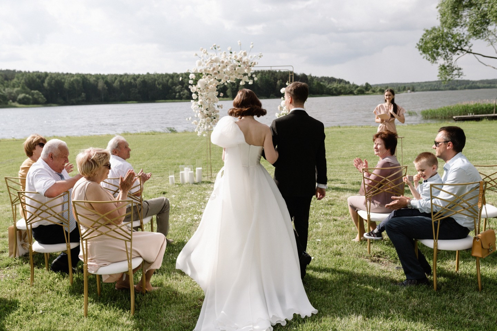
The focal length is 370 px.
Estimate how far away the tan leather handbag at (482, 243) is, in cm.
376.4
